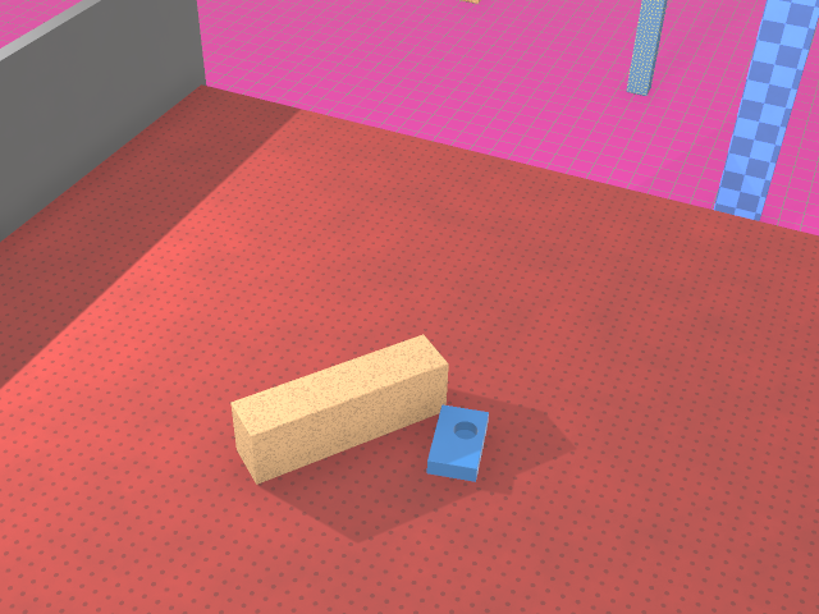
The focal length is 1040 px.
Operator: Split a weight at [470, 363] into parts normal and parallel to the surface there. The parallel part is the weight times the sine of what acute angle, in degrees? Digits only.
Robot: 0
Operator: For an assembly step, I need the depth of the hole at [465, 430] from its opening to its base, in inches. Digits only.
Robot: 0.4
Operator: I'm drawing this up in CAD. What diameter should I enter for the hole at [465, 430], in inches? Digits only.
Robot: 0.9
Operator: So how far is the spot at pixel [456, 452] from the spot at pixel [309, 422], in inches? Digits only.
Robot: 5.5
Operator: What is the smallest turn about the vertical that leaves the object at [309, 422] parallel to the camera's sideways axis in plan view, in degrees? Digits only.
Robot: 29
